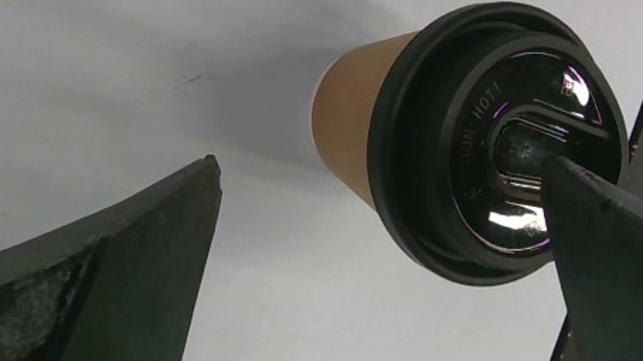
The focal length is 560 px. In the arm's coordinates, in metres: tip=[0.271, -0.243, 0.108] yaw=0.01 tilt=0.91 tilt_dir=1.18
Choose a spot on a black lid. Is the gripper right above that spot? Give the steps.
Black lid: at (494, 91)
Going straight down, the gripper lands at: (367, 168)
Gap right in the picture ≈ 0.032 m
Gap up in the picture ≈ 0.021 m
Picture right, in the arm's axes = (cos(yaw), sin(yaw)) = (cos(0.01), sin(0.01)) = (1.000, 0.010)
Picture up, in the arm's axes = (-sin(yaw), cos(yaw)) = (-0.010, 1.000)
Move = gap right * picture right + gap up * picture up = 0.032 * (1.000, 0.010) + 0.021 * (-0.010, 1.000) = (0.032, 0.021) m
Target = tip + move = (0.271, -0.243) + (0.032, 0.021) = (0.303, -0.222) m
Distance to move = sqrt(0.032^2 + 0.021^2) = 0.038 m
Lined up (within 0.02 m)? 0.038 >= 0.02, so no
